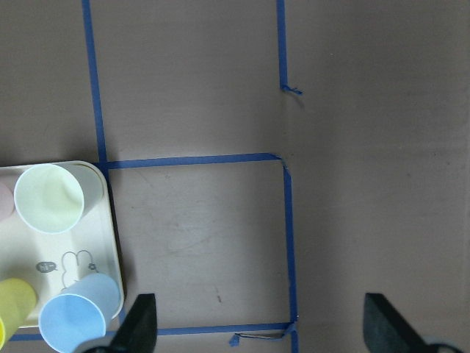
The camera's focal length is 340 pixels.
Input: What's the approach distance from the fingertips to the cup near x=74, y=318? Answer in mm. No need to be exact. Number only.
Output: 262
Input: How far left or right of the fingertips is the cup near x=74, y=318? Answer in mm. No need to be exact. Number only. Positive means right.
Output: -224
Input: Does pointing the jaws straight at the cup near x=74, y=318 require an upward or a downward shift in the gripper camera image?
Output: down
